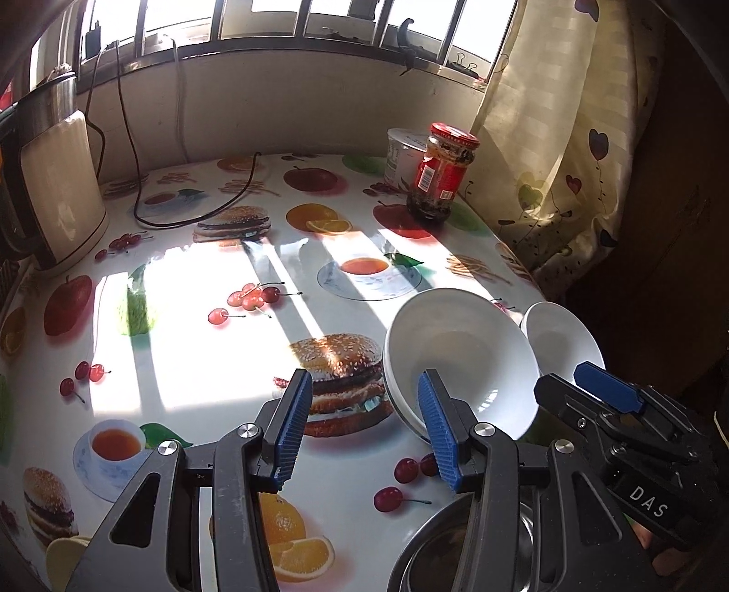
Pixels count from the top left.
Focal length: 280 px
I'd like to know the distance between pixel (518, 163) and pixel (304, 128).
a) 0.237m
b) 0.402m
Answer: b
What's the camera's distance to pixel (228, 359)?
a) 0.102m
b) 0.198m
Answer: b
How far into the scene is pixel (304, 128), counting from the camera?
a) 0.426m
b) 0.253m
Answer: a
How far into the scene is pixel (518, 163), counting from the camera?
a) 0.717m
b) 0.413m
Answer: b
